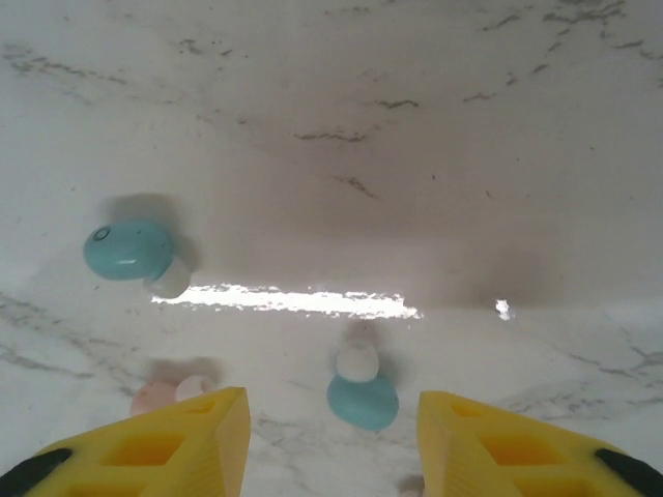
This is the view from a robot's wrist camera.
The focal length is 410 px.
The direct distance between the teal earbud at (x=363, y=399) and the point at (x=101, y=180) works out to 94 millimeters.
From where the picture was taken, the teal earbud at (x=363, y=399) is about 114 millimeters away.
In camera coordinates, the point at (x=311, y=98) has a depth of 94 millimeters.
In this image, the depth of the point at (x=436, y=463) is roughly 78 millimeters.
